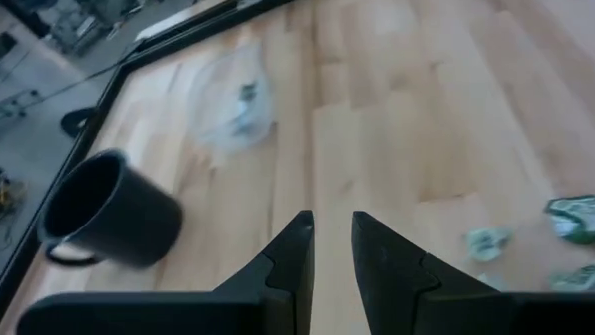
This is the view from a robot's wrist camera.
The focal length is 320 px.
Query: From the camera, how far is the spot at pixel (251, 237)?
Result: The spot at pixel (251, 237) appears at a camera distance of 30.6 cm.
Query: By how much does the camera's distance to the spot at pixel (67, 82) exceed its distance to the spot at pixel (254, 139)?
Result: Seen from the camera, the spot at pixel (67, 82) lies further off than the spot at pixel (254, 139) by about 294.0 cm.
Query: What's the z-distance of the spot at pixel (522, 13) from the camera?
Result: Looking through the camera, the spot at pixel (522, 13) is about 32.0 cm away.
